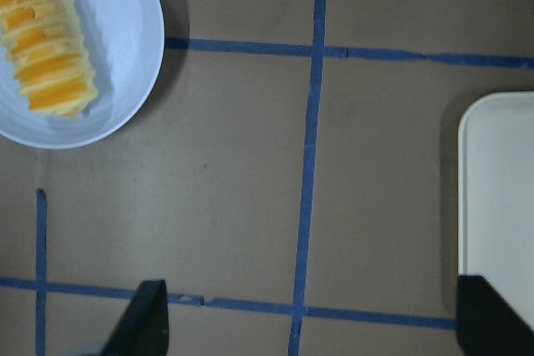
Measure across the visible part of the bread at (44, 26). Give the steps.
Physical size: about 6.4 cm
Endpoints: (1, 43), (76, 14)
Size in the image = sqrt((76 - 1)^2 + (43 - 14)^2) = 80 px
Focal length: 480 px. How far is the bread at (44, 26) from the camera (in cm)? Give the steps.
Depth = focal length * physical size / size in the image = 480 * 6.4 / 80 = 38.4 cm
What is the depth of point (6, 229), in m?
0.45
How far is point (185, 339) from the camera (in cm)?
44.5
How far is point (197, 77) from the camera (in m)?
0.42
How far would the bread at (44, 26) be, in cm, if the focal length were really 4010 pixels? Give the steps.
Depth = focal length * physical size / size in the image = 4010 * 6.4 / 80 = 320.8 cm
